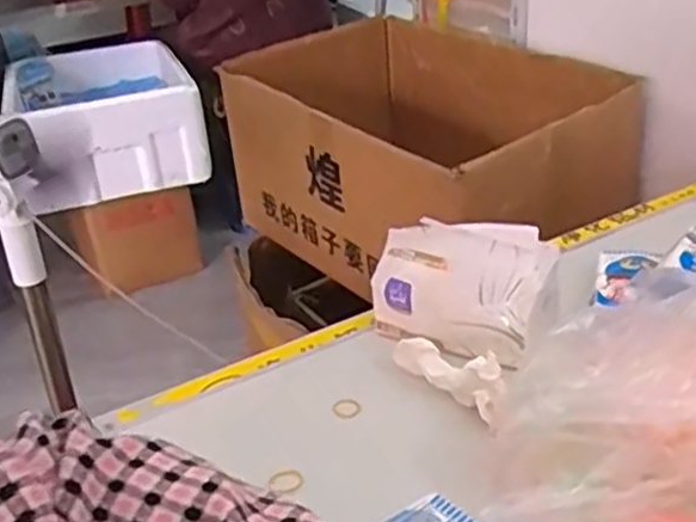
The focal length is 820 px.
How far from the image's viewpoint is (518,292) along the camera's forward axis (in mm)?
596

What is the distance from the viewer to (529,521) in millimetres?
450

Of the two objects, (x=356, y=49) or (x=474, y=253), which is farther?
(x=356, y=49)

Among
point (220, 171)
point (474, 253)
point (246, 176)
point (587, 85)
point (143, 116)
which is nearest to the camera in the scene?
point (474, 253)

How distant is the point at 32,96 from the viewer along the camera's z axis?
6.017 ft

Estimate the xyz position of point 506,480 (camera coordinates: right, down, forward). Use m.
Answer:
(0.092, 0.127, 0.472)

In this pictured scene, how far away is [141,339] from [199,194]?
1.163ft

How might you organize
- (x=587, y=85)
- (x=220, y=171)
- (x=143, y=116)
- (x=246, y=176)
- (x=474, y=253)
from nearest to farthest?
(x=474, y=253) → (x=587, y=85) → (x=246, y=176) → (x=143, y=116) → (x=220, y=171)

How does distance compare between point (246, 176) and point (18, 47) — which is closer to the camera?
point (246, 176)

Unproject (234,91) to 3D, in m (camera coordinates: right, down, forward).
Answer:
(-0.152, -0.227, 1.096)

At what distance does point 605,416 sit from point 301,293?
82.7 cm

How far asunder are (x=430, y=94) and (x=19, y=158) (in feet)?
2.460

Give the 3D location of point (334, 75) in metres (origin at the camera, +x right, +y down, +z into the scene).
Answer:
(-0.021, -0.295, 1.302)

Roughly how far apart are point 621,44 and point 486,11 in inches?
8.86

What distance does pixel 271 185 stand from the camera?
1179mm

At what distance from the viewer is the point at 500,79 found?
3.897 feet

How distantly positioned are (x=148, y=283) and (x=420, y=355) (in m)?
1.531

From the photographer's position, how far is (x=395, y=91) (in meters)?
1.347

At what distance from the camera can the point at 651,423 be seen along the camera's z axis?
421mm

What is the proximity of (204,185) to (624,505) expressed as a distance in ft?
5.073

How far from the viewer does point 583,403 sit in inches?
17.38

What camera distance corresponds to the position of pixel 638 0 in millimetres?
1264

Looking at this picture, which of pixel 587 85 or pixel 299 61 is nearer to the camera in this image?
pixel 587 85
